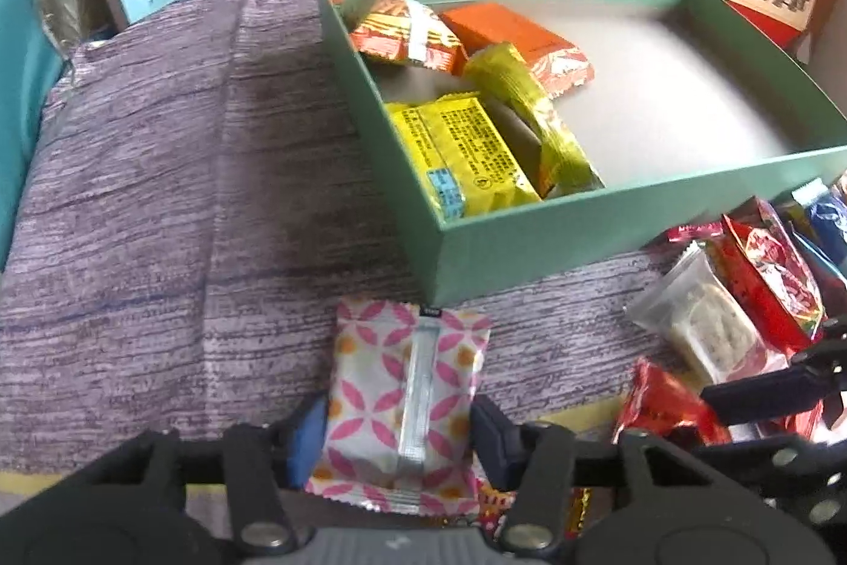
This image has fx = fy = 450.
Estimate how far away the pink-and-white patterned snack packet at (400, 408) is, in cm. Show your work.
Physical size: about 7.1 cm
Edges: (390, 511), (412, 304)
Size in pixels = sqrt((412 - 390)^2 + (511 - 304)^2) = 208 px
Distance from the camera = focal length * physical size / size in pixels = 450 * 7.1 / 208 = 15.4 cm
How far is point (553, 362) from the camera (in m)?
0.176
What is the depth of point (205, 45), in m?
0.298
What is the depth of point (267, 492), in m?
0.073
